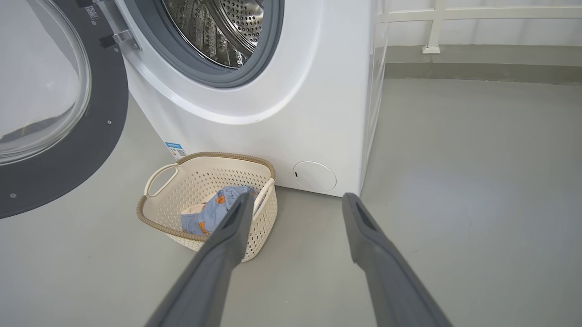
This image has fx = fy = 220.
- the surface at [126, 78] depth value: 466 mm
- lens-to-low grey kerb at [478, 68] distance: 849 mm
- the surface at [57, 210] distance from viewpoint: 718 mm
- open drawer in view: no
